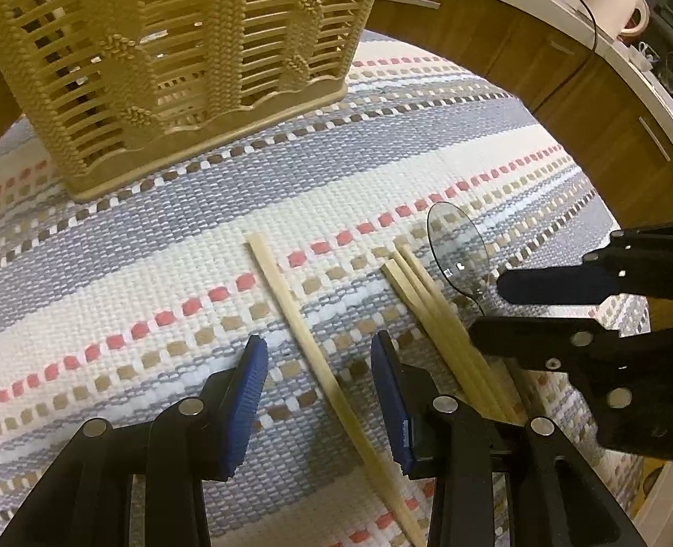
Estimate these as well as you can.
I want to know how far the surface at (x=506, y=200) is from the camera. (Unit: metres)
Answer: 0.197
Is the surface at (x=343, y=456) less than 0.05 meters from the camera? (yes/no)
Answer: no
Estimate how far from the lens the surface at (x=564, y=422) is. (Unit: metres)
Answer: 0.151
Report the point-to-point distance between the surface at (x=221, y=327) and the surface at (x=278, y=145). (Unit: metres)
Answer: 0.100
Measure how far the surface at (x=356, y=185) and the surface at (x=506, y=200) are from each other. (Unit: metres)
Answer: 0.106
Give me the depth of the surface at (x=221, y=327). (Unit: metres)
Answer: 0.130
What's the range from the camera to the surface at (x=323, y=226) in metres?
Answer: 0.157
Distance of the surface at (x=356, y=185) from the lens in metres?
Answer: 0.170
